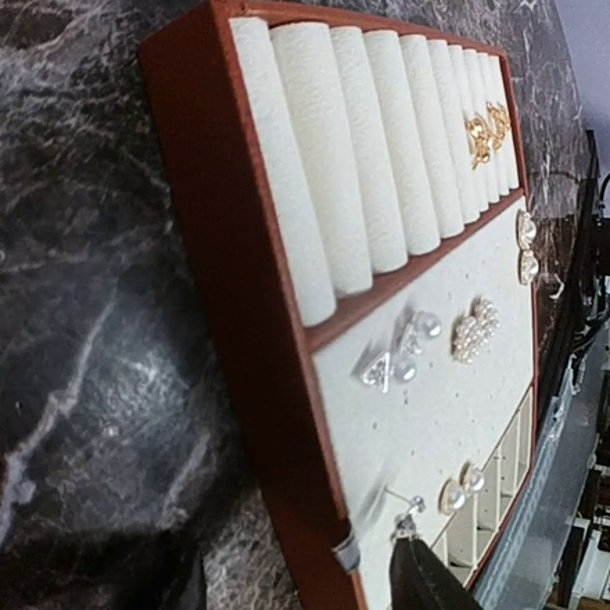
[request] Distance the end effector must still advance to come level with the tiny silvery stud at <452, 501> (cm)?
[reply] about 3.7cm
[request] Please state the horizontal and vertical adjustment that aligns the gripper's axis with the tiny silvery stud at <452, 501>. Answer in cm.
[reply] right by 4.9cm / down by 2.1cm
